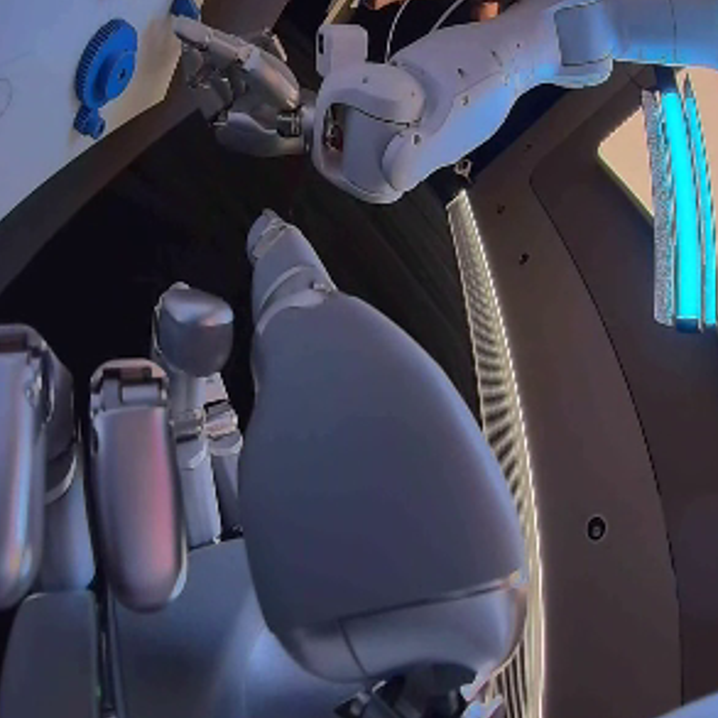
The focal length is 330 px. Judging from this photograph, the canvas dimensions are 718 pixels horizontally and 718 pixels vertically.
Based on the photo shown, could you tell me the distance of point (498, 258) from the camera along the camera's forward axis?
7.216 ft

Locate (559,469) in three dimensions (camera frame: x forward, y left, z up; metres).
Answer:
(1.345, -0.907, -0.385)

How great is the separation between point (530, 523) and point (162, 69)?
1.646 m

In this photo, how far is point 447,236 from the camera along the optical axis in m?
2.593

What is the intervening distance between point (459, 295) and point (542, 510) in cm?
129.1

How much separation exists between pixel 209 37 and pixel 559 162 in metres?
2.601

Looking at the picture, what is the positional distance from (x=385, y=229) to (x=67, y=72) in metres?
1.791

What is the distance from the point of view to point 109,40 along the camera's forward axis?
140 mm

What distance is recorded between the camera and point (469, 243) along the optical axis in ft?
8.258

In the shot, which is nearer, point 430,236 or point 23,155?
point 23,155

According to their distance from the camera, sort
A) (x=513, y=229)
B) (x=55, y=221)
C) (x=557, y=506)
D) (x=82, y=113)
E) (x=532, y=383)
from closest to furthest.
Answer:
(x=82, y=113) → (x=55, y=221) → (x=557, y=506) → (x=532, y=383) → (x=513, y=229)

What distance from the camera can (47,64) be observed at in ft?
0.350

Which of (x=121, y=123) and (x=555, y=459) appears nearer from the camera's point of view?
(x=121, y=123)

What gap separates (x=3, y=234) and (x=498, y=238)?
257.2cm

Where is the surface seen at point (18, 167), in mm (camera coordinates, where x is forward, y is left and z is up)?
(129, 228, 109)

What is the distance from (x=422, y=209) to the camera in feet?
7.981

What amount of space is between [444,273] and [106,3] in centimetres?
226.4

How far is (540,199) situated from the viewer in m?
2.091

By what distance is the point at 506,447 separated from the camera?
5.156ft

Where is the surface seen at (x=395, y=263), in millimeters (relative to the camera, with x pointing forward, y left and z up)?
(1758, -204, 404)

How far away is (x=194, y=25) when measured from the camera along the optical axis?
0.210 metres

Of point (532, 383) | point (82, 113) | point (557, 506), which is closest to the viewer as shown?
point (82, 113)

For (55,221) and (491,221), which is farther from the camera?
(491,221)
